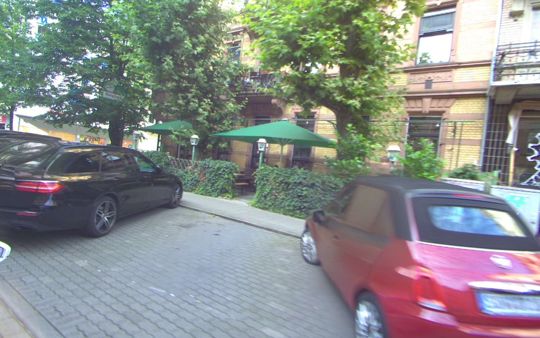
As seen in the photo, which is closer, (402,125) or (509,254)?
(509,254)

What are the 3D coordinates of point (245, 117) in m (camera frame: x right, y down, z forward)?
(-1.31, -2.92, 14.28)

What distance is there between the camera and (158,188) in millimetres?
6439

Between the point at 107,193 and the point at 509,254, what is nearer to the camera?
the point at 509,254

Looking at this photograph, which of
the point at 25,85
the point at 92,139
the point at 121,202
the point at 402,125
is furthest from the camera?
the point at 92,139

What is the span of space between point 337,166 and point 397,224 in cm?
492

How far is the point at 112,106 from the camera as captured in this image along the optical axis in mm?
12873

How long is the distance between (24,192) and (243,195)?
760 cm

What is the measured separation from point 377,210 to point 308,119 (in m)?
8.98

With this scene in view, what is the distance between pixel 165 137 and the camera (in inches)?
697

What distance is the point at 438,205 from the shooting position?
224 centimetres

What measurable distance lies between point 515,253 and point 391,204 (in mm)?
884

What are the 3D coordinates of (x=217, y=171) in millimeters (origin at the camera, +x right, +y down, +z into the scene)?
(-1904, -170, 9863)

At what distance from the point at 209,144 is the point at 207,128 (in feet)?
2.85

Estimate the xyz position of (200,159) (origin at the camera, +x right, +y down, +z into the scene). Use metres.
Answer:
(-3.06, -0.70, 12.02)

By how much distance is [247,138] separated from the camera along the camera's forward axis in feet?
40.3

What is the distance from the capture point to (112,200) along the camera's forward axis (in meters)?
4.81

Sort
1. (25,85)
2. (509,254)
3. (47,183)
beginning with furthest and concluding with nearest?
1. (25,85)
2. (47,183)
3. (509,254)

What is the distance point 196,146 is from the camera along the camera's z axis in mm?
11542

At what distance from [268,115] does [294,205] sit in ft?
23.0

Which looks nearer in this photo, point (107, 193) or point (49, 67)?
point (107, 193)

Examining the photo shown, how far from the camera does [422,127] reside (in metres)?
11.2

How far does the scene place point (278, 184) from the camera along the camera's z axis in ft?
27.7
